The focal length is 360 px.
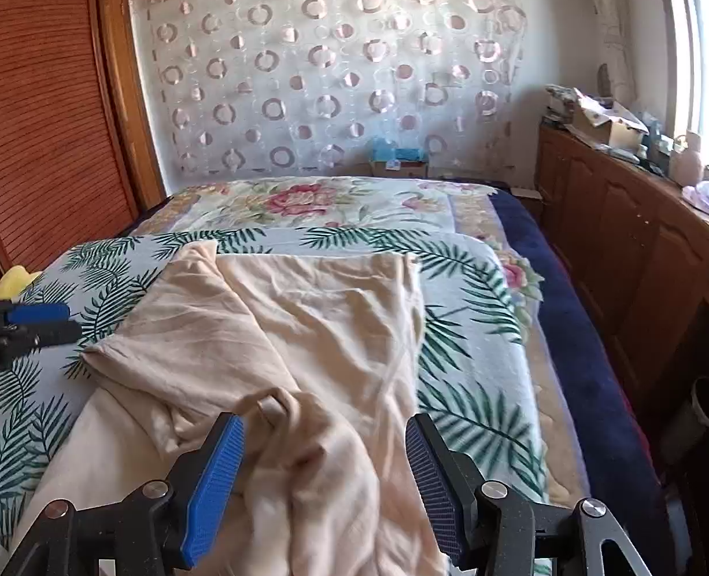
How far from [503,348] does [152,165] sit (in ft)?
8.257

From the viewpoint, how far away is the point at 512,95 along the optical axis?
175.9 centimetres

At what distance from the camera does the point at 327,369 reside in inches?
9.30

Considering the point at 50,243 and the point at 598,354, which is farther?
the point at 50,243

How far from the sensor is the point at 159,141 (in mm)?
2084

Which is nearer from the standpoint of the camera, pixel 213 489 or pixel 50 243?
pixel 213 489

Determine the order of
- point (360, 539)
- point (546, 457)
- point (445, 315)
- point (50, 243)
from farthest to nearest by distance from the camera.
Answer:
point (50, 243) → point (546, 457) → point (445, 315) → point (360, 539)

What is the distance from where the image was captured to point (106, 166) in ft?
3.601

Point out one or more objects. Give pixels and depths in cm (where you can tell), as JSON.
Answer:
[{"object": "wooden cabinet", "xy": [634, 260], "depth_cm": 108.4}, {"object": "garment", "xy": [327, 353], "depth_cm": 25.0}, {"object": "floral quilt", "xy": [304, 202], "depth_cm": 131.2}, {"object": "slatted wardrobe", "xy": [15, 110]}]

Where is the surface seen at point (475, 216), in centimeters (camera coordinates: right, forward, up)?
(40.9, 118.9, 25.1)

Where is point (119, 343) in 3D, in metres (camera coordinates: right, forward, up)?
(-0.166, 0.220, -0.035)

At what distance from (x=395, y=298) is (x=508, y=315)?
0.338 feet

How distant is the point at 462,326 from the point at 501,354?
42 mm

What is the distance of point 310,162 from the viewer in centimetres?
212.8

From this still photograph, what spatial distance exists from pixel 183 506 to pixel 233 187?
1.573 metres

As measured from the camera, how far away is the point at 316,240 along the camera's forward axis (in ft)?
1.402

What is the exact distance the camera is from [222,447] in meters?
0.093

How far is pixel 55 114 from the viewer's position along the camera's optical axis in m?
0.791
